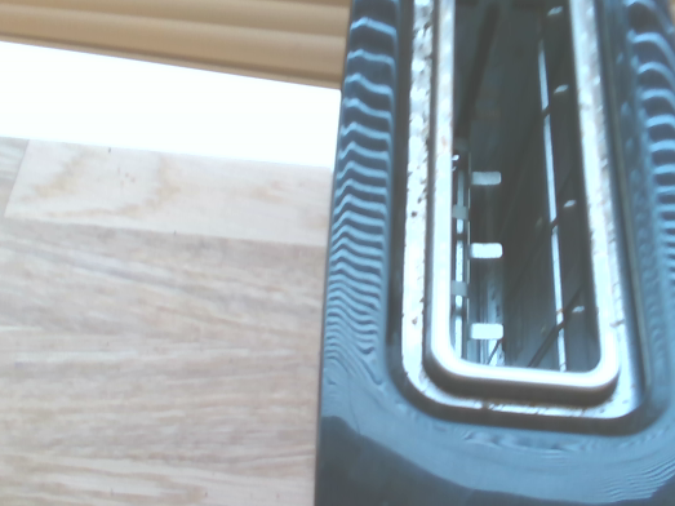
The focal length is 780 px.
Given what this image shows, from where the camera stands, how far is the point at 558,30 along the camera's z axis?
0.21 m

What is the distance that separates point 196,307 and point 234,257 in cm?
2.8

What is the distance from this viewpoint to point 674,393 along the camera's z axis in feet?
0.51

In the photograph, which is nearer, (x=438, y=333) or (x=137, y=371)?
(x=438, y=333)

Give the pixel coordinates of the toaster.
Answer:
(502, 349)

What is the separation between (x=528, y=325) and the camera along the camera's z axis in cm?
20.5

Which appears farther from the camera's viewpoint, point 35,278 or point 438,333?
point 35,278

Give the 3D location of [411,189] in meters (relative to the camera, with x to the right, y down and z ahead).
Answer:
(0.017, -0.014, 0.177)

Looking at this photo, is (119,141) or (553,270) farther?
(119,141)

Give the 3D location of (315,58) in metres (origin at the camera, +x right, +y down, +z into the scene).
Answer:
(-0.011, -0.095, 0.384)

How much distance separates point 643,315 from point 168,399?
0.644ft

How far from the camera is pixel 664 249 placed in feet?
0.56

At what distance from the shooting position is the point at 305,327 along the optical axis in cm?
32.3

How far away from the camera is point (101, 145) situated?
36.2 cm

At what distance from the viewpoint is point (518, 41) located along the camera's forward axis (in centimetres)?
23.6

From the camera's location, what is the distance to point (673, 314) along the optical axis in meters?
0.16

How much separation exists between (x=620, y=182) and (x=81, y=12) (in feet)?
0.96
